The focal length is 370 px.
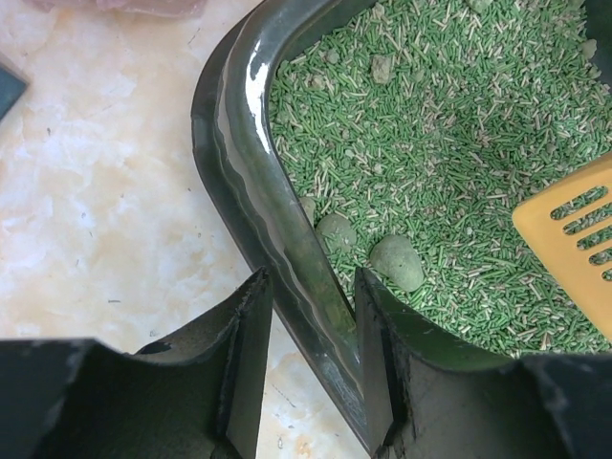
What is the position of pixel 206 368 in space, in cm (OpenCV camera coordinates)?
(-1.6, 2.1, 5.7)

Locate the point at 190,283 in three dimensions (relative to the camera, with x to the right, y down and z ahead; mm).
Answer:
(-75, 33, 233)

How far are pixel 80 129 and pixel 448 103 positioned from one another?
22.4cm

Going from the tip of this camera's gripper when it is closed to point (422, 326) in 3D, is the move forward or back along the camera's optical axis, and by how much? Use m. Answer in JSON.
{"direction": "back", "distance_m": 0.061}

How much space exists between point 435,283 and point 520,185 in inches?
3.01

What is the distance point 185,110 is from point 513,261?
21.0 cm

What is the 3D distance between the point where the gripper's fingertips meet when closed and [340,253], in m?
0.053

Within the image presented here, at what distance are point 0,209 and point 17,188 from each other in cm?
1.7

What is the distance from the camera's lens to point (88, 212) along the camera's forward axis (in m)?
0.227

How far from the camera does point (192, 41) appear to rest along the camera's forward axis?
8.87 inches

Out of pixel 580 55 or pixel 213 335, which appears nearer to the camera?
pixel 213 335

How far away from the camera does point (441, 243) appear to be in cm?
21.1

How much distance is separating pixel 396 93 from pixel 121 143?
16.8 cm

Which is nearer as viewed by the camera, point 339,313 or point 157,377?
point 157,377

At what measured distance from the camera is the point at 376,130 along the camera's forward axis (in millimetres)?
220

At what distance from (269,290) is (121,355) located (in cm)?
9.3

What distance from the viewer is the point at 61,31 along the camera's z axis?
221mm

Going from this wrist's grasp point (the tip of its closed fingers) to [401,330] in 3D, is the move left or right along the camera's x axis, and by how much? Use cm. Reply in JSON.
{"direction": "right", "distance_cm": 2.0}

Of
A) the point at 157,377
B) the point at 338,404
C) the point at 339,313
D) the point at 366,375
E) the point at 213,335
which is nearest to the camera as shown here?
the point at 157,377

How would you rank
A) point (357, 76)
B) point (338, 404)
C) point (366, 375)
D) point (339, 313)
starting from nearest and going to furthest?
point (366, 375), point (339, 313), point (338, 404), point (357, 76)

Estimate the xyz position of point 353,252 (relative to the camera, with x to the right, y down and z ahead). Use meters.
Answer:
(0.023, 0.012, 0.203)

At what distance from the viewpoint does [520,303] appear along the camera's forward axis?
0.203 meters

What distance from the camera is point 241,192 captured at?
0.145 m

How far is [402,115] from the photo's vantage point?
22.3cm

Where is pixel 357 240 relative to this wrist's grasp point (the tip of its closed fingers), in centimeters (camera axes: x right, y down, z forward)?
(2.4, -1.3, 5.6)

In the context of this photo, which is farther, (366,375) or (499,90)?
(499,90)

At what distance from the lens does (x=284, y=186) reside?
126 mm
